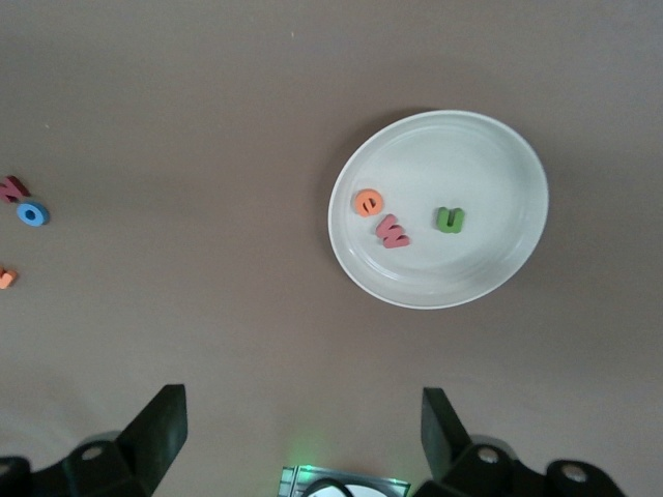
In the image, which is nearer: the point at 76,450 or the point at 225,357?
the point at 76,450

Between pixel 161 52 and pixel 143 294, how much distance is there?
0.848 ft

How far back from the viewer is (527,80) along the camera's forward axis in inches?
13.01

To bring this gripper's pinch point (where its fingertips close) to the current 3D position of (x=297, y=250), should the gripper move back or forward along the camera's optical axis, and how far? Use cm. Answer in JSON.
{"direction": "forward", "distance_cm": 25.4}

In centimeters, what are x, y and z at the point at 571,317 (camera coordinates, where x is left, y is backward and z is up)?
(-26.6, -44.5, -7.5)

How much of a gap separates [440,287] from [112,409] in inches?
18.75

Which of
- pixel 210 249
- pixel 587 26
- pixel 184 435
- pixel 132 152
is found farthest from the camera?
pixel 210 249

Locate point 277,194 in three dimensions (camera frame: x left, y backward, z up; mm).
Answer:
(55, -388, 54)

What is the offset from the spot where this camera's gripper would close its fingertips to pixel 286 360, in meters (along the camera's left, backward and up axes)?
(0.048, -0.331, -0.077)

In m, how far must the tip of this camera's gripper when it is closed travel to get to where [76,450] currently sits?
0.082

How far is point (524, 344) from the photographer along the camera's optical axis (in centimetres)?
46.6

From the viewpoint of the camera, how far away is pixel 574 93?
0.334 m

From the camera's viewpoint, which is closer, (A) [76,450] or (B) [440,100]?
(A) [76,450]

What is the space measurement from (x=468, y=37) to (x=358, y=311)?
286mm

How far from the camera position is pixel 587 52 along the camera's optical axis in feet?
1.046

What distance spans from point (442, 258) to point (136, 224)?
0.317 m

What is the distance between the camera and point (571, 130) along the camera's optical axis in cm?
34.9

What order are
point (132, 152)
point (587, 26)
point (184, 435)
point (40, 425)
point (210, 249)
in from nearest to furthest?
point (184, 435)
point (587, 26)
point (132, 152)
point (210, 249)
point (40, 425)

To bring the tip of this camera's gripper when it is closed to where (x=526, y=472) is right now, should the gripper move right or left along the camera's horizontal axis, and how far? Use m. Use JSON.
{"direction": "right", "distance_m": 0.061}

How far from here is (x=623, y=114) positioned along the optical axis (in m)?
0.340

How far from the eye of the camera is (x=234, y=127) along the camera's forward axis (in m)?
0.359

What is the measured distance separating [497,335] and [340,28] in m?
0.362

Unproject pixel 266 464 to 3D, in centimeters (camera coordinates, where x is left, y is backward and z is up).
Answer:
(10.1, -59.9, -32.2)

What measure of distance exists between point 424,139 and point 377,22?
3.98 inches

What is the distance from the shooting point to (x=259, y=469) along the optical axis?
0.605 m

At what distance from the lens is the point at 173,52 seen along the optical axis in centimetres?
33.0

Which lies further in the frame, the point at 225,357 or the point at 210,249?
the point at 225,357
